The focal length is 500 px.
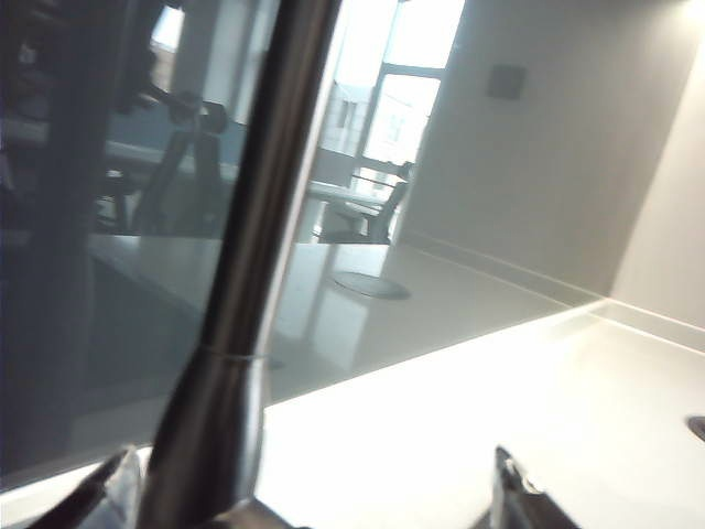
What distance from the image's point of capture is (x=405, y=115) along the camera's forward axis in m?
0.37

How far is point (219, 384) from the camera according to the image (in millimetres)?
173

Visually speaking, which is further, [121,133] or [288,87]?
[121,133]

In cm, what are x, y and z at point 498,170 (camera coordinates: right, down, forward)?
(14.2, -9.9, 52.0)

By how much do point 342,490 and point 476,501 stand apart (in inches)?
4.00

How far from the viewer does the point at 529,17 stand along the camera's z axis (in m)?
0.47

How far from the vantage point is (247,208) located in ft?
0.54

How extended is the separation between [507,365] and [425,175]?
1.204 feet

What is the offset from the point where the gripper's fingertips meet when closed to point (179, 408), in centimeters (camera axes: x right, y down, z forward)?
(-5.5, 1.2, 8.2)

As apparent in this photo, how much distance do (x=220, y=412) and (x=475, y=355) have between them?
44.1cm

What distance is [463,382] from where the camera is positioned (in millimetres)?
566

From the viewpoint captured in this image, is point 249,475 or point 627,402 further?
point 627,402

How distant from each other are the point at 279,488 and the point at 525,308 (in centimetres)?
50.0

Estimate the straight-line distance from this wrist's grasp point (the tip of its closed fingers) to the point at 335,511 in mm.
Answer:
250

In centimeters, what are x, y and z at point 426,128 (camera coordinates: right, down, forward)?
(5.1, -10.8, 39.3)

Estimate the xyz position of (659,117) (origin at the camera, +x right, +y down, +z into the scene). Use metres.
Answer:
(0.595, -0.297, 1.005)

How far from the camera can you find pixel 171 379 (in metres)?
0.27

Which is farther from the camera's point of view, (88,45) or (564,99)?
(564,99)

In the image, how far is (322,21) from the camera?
15.6 centimetres

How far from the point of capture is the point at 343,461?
0.37 m

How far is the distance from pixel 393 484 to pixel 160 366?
19.2 cm

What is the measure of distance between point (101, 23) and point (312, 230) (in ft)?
0.55

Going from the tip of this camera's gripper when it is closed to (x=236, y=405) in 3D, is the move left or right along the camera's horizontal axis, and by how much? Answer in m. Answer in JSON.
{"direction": "left", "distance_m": 0.035}

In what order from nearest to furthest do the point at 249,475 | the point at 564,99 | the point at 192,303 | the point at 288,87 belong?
the point at 288,87
the point at 249,475
the point at 192,303
the point at 564,99

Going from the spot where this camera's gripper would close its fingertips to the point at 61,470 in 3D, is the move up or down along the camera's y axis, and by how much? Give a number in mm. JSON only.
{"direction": "down", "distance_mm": 55}

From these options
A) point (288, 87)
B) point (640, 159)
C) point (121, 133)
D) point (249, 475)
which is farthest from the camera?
point (640, 159)

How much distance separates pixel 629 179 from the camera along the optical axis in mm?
964
